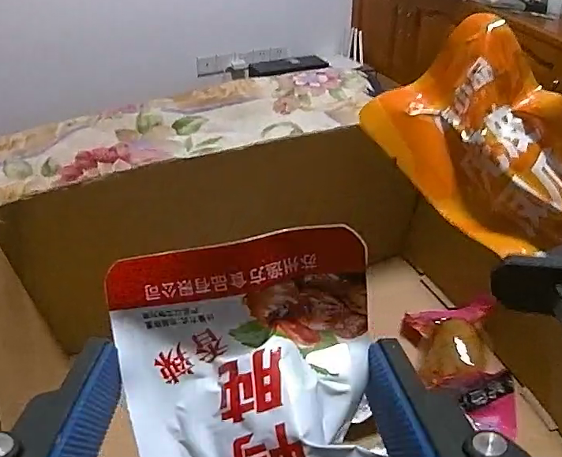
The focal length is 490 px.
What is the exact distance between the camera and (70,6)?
155.3 cm

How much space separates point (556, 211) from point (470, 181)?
2.9 cm

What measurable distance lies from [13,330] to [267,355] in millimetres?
157

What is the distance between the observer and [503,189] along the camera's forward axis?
5.35 inches

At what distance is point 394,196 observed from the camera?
1.131 ft

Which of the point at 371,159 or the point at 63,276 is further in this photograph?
the point at 371,159

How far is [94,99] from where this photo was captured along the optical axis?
1824mm

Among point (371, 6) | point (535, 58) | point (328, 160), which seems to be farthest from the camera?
point (371, 6)

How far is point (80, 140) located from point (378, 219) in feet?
2.978

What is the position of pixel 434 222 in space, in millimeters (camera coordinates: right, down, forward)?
(114, -4, 347)

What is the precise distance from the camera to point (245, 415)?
4.02 inches

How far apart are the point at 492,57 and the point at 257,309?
0.368 feet

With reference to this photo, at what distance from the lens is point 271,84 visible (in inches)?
51.46

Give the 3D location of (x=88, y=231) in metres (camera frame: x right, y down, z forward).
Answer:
(-0.105, 0.002, 0.252)

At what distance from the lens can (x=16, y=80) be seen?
1.610 m

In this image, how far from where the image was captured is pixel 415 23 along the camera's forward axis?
5.759ft

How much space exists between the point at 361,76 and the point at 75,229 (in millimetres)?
1271

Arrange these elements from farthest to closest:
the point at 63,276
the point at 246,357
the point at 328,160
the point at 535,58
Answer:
the point at 535,58 > the point at 328,160 > the point at 63,276 > the point at 246,357

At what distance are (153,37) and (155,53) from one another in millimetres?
70

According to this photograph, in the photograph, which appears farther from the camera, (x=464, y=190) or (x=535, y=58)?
(x=535, y=58)

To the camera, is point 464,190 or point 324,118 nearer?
point 464,190

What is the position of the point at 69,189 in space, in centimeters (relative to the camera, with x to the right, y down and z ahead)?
(-11.0, -2.0, 23.5)

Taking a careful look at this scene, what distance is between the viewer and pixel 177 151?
3.495ft
